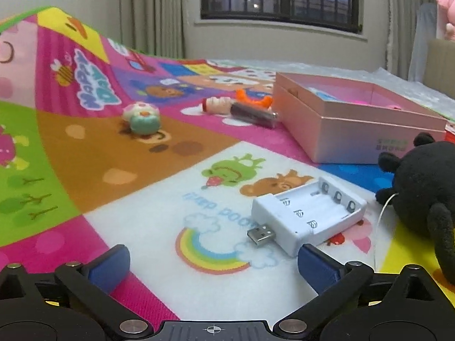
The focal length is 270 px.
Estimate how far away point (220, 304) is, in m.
0.128
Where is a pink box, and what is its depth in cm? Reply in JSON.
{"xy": [339, 119], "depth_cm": 23.7}
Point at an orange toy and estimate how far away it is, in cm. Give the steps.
Location: (243, 98)
Endpoints: (235, 95), (271, 103)
Span in the image = sqrt((271 - 235)**2 + (103 - 95)**2) = 37 px
Actual span ~ 5.6 cm
Distance from the camera = focal length * actual span / span in the image = 270 * 5.6 / 37 = 40.9 cm
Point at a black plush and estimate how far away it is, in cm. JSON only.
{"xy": [435, 181], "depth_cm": 13.3}
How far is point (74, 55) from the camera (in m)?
0.379
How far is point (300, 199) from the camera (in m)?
0.189
